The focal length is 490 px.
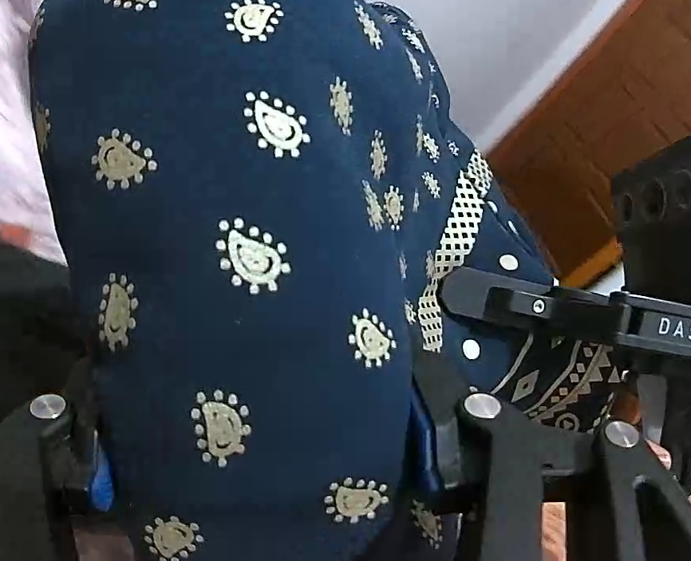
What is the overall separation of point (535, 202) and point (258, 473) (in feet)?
7.302

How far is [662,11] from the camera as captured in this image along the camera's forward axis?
1.542 m

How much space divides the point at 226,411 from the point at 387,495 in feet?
0.110

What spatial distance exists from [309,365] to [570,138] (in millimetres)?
2216

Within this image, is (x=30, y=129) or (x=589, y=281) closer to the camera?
(x=30, y=129)

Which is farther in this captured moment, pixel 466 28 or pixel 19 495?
pixel 466 28

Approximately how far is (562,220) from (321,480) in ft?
7.072

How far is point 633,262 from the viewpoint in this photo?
24.6cm

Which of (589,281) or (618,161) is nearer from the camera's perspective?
(589,281)

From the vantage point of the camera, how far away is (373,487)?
0.268 ft

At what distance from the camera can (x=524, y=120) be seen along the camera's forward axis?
2.119 metres

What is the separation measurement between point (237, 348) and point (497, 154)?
237.1 cm

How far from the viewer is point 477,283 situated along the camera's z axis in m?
0.184

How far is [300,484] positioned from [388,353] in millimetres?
27

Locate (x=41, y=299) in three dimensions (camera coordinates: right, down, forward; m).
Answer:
(-0.222, 0.023, 0.314)

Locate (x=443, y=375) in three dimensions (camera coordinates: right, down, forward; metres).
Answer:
(0.020, 0.020, 0.098)

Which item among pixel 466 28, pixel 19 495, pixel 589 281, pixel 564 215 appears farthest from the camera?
pixel 564 215

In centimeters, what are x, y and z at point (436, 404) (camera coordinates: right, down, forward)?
(1.8, 2.4, 9.1)

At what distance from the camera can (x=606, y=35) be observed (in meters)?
1.761

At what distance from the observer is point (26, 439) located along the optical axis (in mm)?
66

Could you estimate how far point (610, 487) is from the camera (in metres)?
0.068

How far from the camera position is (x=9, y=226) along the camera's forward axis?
0.321m

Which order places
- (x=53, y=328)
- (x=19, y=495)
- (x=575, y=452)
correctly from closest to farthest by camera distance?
(x=19, y=495) < (x=575, y=452) < (x=53, y=328)
